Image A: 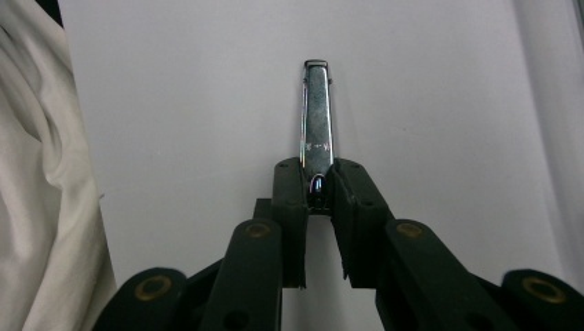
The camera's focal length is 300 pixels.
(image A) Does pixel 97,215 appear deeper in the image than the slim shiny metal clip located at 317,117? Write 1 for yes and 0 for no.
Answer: 1
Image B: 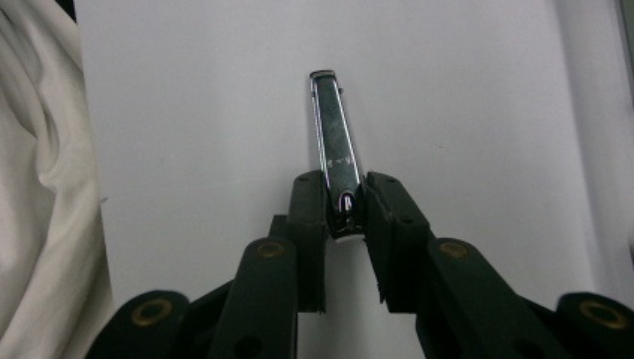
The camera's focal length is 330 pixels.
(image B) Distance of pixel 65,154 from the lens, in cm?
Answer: ~16.6 cm.
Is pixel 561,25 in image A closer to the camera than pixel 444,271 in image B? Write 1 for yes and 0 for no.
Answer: 0
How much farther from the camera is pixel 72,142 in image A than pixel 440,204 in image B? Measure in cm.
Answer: 5.8 cm.
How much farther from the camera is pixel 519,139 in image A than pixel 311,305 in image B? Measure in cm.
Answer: 4.2 cm.
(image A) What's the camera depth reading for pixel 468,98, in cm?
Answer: ~11.1 cm.
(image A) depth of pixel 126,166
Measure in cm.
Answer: ~11.5 cm.
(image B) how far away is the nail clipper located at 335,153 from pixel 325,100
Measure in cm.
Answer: ~1.6 cm.
